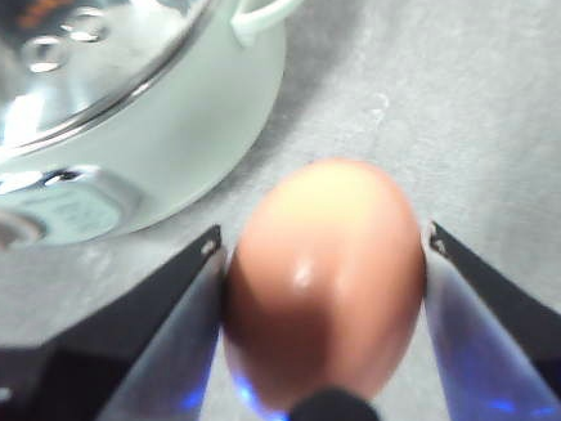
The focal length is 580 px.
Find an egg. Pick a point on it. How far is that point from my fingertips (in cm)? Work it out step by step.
Where the fingertips would meet: pixel (323, 240), depth ≈ 13.4 cm
Egg: pixel (327, 277), depth ≈ 10.6 cm
Ahead = object depth - fingertip depth = 10.6 - 13.4 = -2.8 cm
Right of the fingertips ≈ 0.1 cm
Down from the fingertips ≈ 0.1 cm
Straight-line distance = √(ahead² + right² + down²) = √((-2.8)² + 0.1² + 0.1²) = 2.8 cm
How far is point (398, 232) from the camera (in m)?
0.117
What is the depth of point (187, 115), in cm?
29.2
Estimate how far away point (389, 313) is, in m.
0.108
